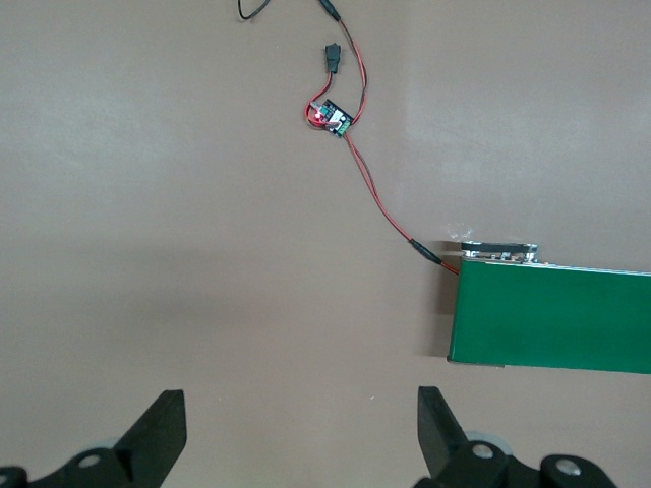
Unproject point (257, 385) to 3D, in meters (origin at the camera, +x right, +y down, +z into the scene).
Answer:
(-0.116, 0.225, 0.644)

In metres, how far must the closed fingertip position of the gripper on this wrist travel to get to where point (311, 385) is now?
0.509

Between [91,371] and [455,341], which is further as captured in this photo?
[91,371]

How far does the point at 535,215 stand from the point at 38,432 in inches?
34.67

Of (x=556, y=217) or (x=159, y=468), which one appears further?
(x=556, y=217)

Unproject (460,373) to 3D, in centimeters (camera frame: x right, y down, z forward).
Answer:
(21.7, 20.7, 64.7)

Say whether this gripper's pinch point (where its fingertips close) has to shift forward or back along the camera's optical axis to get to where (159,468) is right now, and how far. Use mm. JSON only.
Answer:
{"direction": "back", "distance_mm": 37}

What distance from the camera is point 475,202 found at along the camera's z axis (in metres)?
0.606

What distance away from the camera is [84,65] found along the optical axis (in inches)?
22.22

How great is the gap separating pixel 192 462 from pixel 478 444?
689mm

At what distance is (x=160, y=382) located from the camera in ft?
2.099

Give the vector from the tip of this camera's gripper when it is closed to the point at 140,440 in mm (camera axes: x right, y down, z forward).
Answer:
(-45, -6, -50)

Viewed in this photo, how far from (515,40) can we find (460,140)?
0.531 feet

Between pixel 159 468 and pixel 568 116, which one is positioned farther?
pixel 568 116

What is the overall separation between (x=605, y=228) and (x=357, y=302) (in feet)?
1.337

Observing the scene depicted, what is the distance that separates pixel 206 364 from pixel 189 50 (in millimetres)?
480

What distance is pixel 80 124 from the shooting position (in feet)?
1.892

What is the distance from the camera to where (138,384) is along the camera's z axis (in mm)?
640

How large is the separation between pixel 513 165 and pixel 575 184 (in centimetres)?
10.3

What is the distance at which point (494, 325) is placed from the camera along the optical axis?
0.563m

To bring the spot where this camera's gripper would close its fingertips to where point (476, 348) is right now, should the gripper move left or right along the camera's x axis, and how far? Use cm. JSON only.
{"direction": "right", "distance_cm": 22.4}

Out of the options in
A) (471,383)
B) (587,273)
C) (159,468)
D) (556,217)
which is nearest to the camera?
(159,468)

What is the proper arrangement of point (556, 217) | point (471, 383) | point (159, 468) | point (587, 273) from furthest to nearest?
point (471, 383)
point (556, 217)
point (587, 273)
point (159, 468)

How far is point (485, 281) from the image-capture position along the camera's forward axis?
21.83 inches

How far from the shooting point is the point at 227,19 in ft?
1.833

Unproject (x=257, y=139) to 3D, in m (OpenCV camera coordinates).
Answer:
(-0.105, -0.162, 0.585)

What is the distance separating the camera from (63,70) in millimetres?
565
